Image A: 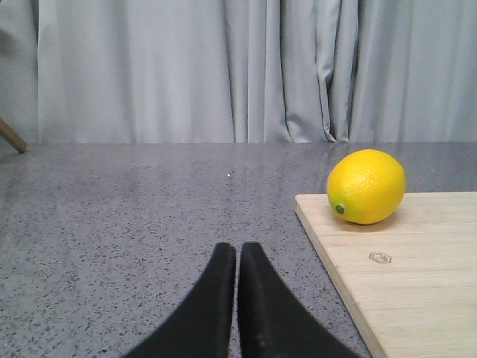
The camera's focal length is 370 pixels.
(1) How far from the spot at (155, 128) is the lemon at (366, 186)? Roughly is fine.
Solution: 50 cm
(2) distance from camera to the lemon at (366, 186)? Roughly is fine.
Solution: 33 cm
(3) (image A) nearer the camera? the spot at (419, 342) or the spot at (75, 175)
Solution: the spot at (419, 342)
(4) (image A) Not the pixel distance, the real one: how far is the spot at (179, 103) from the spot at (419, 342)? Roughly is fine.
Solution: 59 cm
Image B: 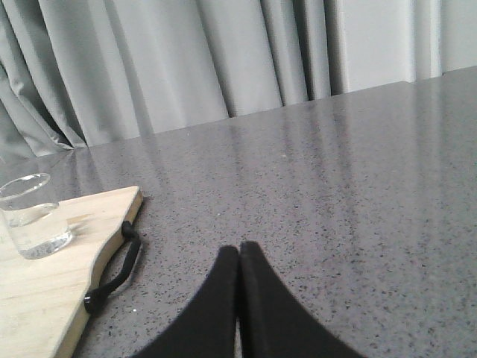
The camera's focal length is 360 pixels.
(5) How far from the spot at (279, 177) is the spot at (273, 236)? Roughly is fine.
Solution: 12 cm
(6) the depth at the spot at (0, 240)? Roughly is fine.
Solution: 37 cm
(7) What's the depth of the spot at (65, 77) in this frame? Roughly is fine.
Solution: 68 cm
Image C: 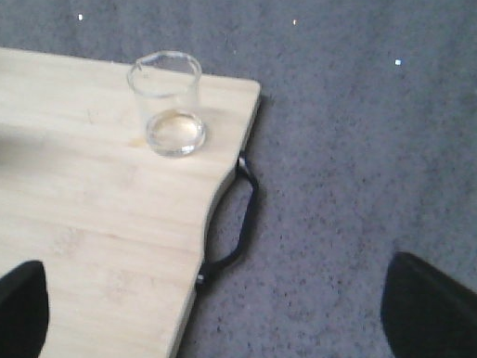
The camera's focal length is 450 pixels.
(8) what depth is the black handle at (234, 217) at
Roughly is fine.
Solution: 31 cm
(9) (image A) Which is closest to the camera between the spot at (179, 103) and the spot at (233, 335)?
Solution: the spot at (233, 335)
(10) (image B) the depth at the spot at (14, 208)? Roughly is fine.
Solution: 30 cm
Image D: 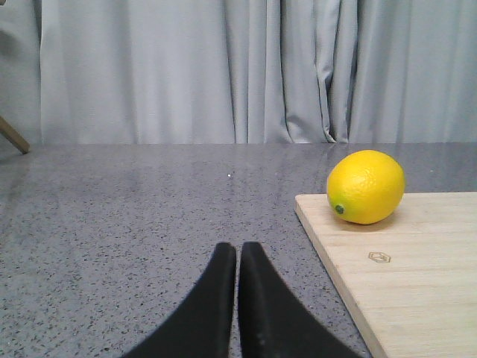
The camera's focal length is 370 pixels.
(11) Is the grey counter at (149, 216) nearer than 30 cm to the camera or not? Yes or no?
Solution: no
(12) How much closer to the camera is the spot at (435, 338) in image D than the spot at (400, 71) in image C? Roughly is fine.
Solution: 20 cm
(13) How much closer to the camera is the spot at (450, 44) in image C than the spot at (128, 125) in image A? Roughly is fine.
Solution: 28 cm
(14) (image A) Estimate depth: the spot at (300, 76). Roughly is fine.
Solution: 70 cm
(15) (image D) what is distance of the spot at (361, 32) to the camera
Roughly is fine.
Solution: 70 cm
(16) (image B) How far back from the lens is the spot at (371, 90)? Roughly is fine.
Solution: 71 cm
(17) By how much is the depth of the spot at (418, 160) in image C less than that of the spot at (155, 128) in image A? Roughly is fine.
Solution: 39 cm
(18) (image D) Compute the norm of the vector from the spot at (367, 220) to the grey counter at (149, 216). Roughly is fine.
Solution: 23 cm
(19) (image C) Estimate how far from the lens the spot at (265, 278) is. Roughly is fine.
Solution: 28 cm
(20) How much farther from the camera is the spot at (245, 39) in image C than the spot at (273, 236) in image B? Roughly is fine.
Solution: 15 cm
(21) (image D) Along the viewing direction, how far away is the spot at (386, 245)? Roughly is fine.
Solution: 32 cm
